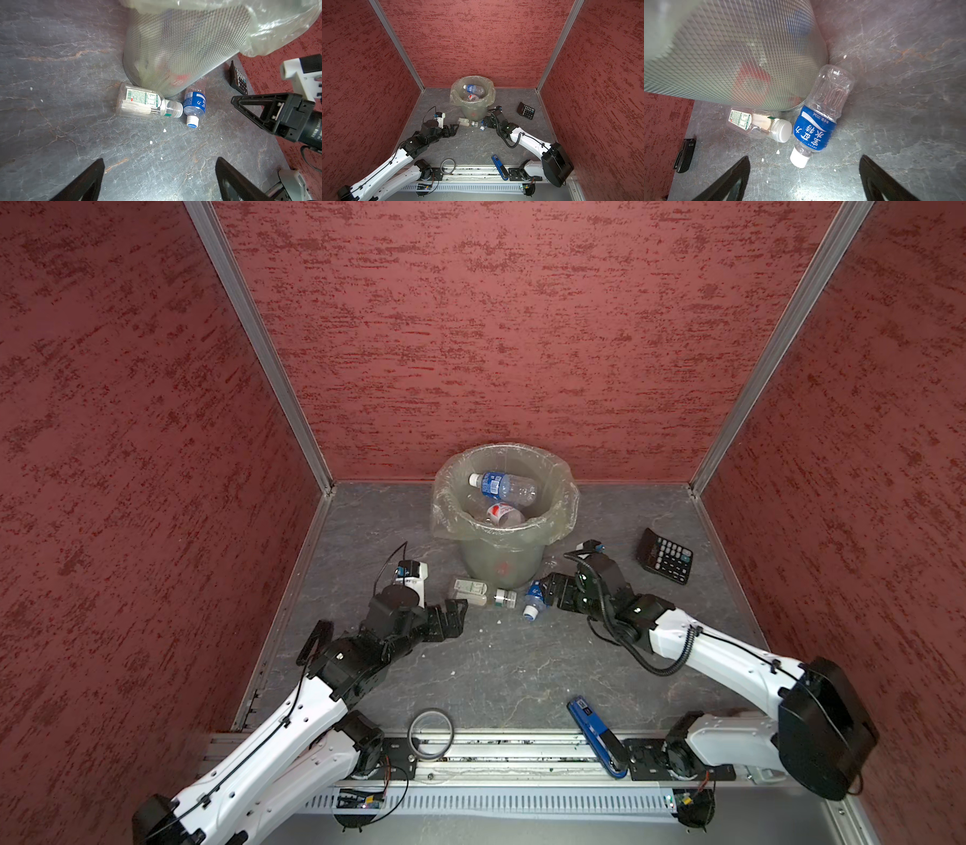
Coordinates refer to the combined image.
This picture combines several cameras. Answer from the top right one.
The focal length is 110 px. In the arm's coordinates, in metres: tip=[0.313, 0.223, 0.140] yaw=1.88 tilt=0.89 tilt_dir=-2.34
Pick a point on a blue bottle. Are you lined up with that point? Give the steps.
Blue bottle: pixel (815, 132)
Spot straight below the gripper: (838, 147)
Offset right in the picture ≈ -0.016 m
Offset up in the picture ≈ 0.023 m
Picture right, in the arm's axes = (cos(yaw), sin(yaw)) = (cos(1.88), sin(1.88)) = (-0.304, 0.953)
Picture up, in the arm's axes = (-sin(yaw), cos(yaw)) = (-0.953, -0.304)
Move = offset right × picture right + offset up × picture up = -0.016 × (-0.304, 0.953) + 0.023 × (-0.953, -0.304) = (-0.017, -0.022) m
Target = tip + move = (0.313, 0.223) + (-0.017, -0.022) = (0.296, 0.201) m
Length of the move = √((-0.017)² + (-0.022)²) = 0.028 m
Lined up (within 0.02 m)? 0.028 ≥ 0.02, so no
